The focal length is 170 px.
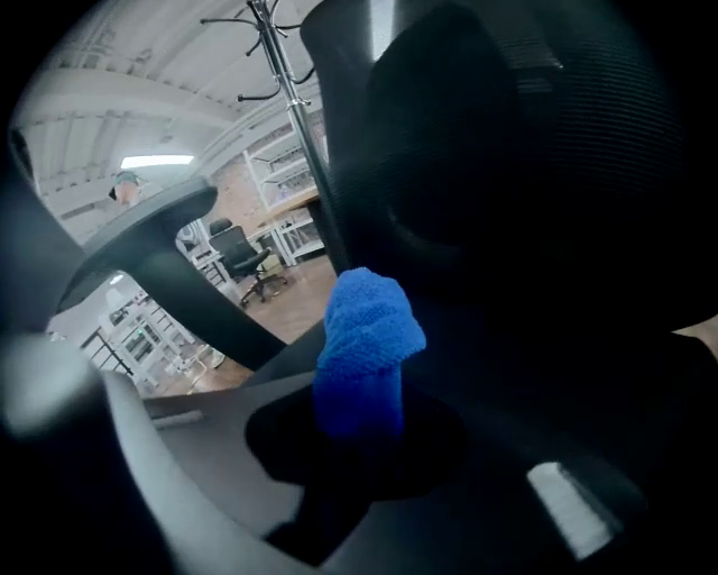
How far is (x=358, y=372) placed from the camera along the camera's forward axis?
0.07 m

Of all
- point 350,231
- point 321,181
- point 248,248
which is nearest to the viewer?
point 350,231

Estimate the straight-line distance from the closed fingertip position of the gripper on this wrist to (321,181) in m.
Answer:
0.44

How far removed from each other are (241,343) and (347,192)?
0.21 meters

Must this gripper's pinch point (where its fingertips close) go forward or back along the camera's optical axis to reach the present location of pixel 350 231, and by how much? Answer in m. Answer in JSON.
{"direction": "forward", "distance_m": 0.094}

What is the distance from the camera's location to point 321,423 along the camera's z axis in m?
0.07

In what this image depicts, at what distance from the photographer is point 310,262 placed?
247.3 centimetres

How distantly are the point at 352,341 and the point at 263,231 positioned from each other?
2.85 meters

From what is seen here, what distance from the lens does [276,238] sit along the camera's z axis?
2.49m

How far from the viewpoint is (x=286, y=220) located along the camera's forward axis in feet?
8.26

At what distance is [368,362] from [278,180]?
10.154 ft

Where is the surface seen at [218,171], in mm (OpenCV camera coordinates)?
(-2678, -2111, 2247)

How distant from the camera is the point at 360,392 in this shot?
0.06 m

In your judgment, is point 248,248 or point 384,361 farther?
point 248,248

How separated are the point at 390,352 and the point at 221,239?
2493 millimetres

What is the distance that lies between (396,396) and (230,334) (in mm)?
197

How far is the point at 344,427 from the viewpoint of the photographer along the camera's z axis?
0.205ft

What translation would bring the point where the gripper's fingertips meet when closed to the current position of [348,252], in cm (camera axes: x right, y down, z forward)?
(-1.1, -9.6, 11.7)

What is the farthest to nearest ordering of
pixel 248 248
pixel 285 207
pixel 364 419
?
1. pixel 248 248
2. pixel 285 207
3. pixel 364 419

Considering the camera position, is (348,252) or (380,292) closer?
(380,292)

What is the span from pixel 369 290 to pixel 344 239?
5.45 inches

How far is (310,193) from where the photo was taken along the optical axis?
564 mm

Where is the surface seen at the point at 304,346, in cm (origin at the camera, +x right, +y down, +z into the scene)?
(-6.5, 7.1, 18.2)

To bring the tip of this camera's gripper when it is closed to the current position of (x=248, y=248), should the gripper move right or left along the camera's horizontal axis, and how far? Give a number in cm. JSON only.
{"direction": "left", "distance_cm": 151.6}

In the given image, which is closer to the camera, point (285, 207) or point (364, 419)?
point (364, 419)

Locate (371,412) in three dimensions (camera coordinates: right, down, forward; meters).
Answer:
(0.004, 0.055, 0.062)

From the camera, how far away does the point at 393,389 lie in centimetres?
6.6
